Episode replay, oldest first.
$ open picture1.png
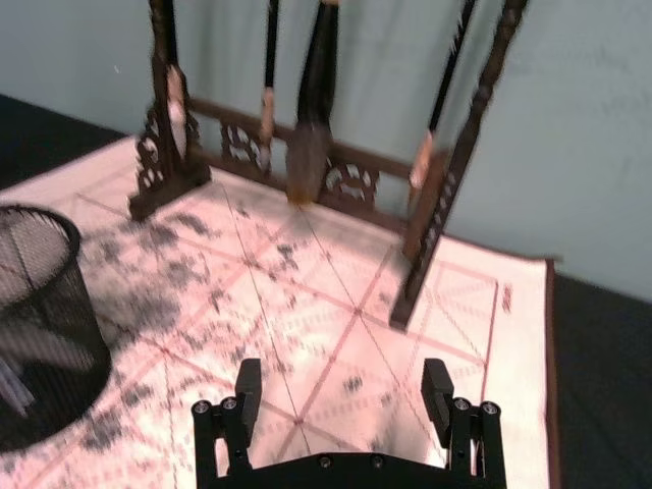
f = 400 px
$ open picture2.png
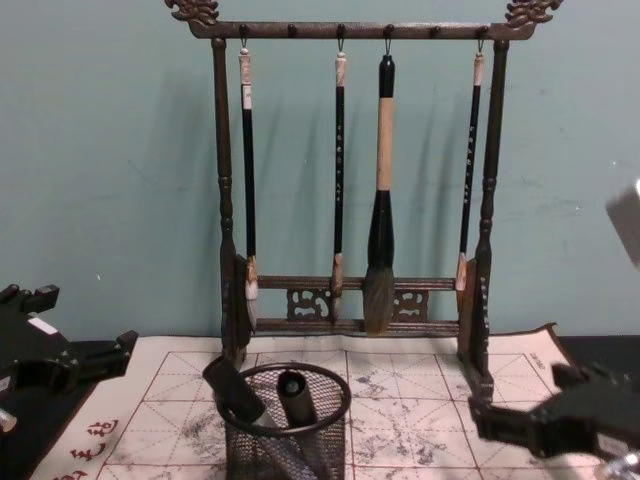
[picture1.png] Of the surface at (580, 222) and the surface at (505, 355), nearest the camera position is the surface at (505, 355).
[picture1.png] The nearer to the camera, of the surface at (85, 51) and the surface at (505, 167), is the surface at (505, 167).
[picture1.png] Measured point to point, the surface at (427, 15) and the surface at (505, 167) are 15 centimeters apart.
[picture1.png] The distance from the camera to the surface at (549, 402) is 28 centimeters.
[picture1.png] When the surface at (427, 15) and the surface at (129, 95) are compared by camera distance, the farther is the surface at (129, 95).
